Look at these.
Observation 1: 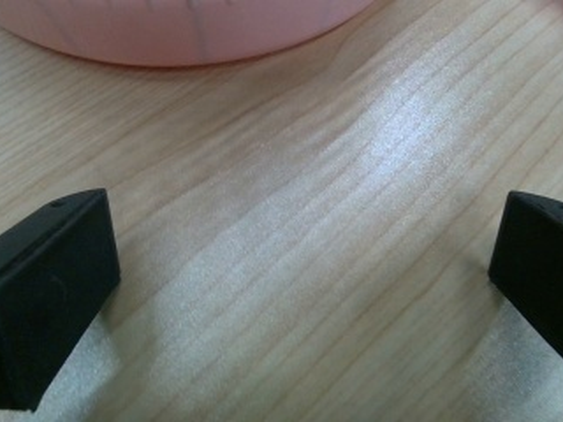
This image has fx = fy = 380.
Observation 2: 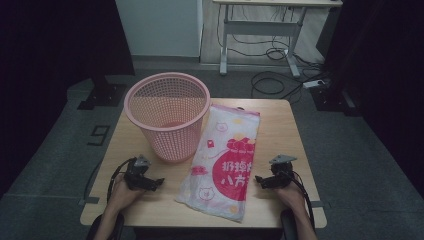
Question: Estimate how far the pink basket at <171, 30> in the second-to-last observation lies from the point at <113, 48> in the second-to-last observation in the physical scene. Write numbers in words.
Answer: two centimetres

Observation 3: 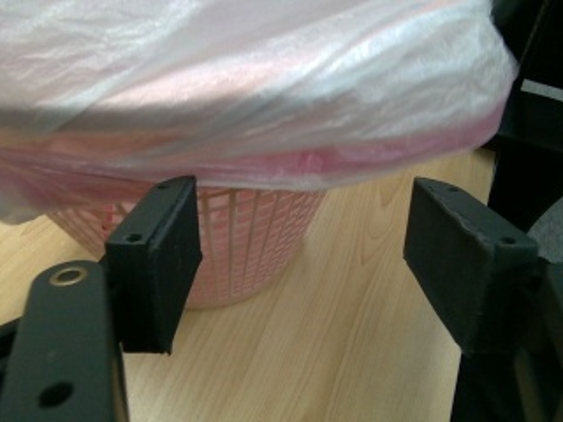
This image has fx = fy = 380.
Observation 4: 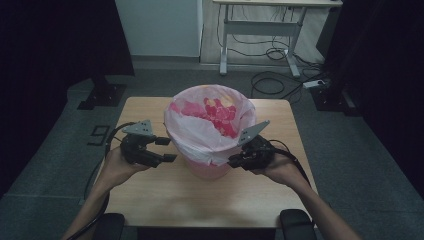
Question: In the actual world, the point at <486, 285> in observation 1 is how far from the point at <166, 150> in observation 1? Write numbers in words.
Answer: ten centimetres

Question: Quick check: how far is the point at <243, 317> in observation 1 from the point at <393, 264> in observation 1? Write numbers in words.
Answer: four centimetres

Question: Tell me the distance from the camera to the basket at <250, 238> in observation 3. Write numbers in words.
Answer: twenty-two centimetres

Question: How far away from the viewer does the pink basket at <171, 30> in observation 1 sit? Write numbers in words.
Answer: eleven centimetres

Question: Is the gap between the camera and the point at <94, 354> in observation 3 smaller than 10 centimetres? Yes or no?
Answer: yes

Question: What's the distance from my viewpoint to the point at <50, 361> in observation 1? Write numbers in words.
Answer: six centimetres

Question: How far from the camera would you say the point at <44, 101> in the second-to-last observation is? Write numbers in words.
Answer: thirteen centimetres

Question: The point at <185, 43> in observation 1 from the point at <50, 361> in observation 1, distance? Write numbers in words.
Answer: nine centimetres

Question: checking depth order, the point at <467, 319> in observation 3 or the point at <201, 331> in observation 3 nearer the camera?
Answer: the point at <467, 319> in observation 3

